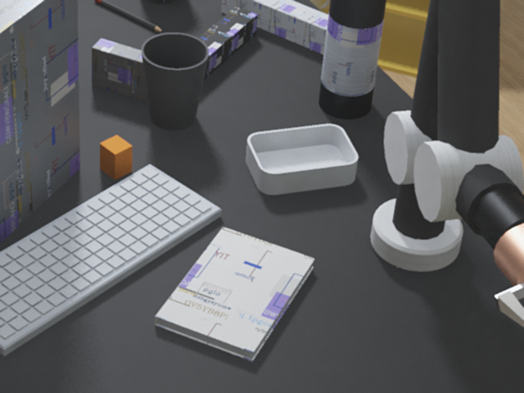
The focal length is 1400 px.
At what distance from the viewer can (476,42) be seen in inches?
58.52

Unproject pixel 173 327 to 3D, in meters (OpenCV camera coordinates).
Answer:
(-0.102, 0.151, 1.624)

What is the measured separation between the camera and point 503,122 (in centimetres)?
333.6

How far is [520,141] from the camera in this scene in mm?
3281

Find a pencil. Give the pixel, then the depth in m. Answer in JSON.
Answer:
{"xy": [128, 15], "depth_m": 2.143}

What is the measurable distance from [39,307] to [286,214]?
35.9 cm

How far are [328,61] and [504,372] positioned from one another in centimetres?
54.2

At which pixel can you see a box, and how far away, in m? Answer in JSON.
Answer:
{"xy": [118, 69], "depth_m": 1.967}

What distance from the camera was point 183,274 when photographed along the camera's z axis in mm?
1704

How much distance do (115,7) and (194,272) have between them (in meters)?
0.621

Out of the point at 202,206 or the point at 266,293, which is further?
the point at 202,206

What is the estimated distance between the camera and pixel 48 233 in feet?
5.643

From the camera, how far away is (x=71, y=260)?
1.684 m

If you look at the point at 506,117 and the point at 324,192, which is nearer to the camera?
the point at 324,192

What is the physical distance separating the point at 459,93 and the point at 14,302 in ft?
1.850

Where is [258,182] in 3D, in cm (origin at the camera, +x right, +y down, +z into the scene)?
(-0.5, -1.8, 184.0)

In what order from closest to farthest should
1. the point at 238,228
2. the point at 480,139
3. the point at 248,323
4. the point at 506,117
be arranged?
the point at 480,139 → the point at 248,323 → the point at 238,228 → the point at 506,117

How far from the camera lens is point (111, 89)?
1993mm

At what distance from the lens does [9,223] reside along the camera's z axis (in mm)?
1728
